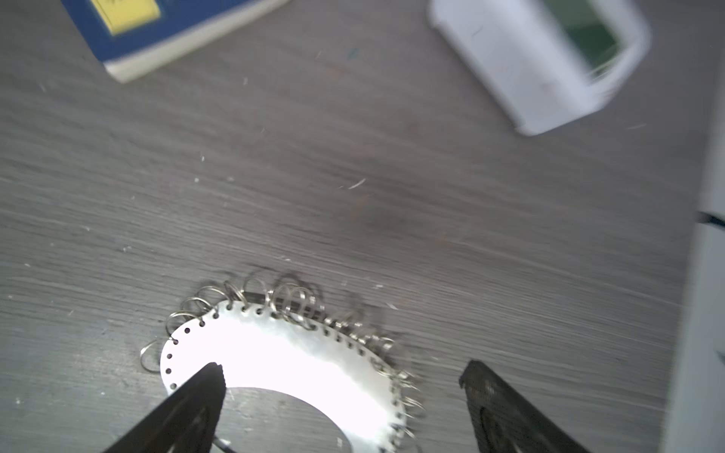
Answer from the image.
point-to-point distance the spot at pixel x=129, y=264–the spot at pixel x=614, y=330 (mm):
385
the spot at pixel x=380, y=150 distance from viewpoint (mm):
190
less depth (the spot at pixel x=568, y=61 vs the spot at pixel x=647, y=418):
spot at pixel x=568, y=61
